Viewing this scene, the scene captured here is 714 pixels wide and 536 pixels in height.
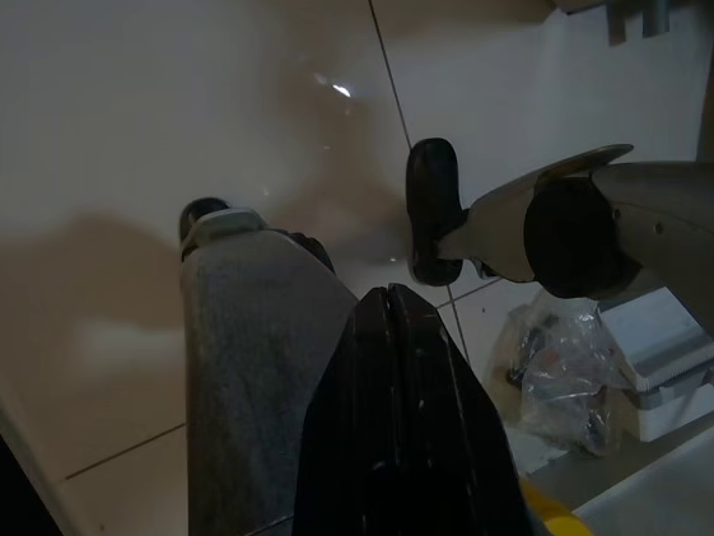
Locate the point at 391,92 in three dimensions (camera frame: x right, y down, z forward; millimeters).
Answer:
(43, -217, 620)

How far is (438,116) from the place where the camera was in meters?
0.646

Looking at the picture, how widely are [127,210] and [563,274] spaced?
17.72 inches

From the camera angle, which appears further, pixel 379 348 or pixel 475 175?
pixel 475 175

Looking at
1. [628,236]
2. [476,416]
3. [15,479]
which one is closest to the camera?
[476,416]

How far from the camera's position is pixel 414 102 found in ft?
2.070

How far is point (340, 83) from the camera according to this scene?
0.598m

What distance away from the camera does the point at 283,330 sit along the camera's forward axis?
142 mm

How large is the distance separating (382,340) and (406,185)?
58.4 cm

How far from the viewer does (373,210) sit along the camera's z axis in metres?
0.652

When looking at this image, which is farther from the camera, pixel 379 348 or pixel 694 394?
pixel 694 394

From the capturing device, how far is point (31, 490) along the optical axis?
576mm

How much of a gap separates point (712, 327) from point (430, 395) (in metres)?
0.228

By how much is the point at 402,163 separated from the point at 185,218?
10.84 inches

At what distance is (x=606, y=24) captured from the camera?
693mm

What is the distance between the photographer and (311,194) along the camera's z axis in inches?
24.45

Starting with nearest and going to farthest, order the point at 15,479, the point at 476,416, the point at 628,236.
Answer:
the point at 476,416, the point at 628,236, the point at 15,479

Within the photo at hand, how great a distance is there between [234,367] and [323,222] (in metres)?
0.514

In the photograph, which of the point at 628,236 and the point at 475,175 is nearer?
the point at 628,236

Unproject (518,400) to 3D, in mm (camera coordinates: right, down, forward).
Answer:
(233, 190, 733)

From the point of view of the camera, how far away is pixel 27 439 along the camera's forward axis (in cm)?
56.5

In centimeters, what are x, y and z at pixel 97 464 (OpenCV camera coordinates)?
(-30.6, 23.1, 59.6)
